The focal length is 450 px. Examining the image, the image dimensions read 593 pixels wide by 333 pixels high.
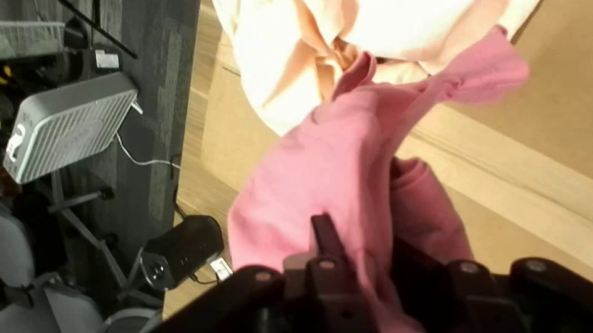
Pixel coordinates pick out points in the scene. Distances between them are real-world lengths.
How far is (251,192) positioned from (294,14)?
20.6 centimetres

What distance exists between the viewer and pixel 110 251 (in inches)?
111.16

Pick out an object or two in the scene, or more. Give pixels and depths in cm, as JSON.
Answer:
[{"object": "peach shirt", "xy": [290, 52], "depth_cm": 38.3}, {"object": "pink shirt", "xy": [339, 151], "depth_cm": 15.4}]

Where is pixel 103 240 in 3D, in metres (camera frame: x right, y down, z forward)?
(-1.221, 0.471, 2.777)

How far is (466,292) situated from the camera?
0.11 meters

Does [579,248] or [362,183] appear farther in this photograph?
[579,248]

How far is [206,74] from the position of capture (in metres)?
0.88

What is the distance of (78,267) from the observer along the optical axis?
312.0 cm

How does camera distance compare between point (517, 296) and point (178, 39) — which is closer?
point (517, 296)

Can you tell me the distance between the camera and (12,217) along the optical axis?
2.27 metres

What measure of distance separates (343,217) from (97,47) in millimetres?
2276

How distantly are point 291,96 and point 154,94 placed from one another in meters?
1.79

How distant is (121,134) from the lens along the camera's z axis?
2.32 metres

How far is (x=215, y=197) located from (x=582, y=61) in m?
0.78

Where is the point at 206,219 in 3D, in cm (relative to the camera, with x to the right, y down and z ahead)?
(-21.2, 12.5, 104.4)

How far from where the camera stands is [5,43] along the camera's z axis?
83.78 inches

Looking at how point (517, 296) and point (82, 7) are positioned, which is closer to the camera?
point (517, 296)

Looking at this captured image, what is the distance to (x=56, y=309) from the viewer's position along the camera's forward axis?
2.39 m
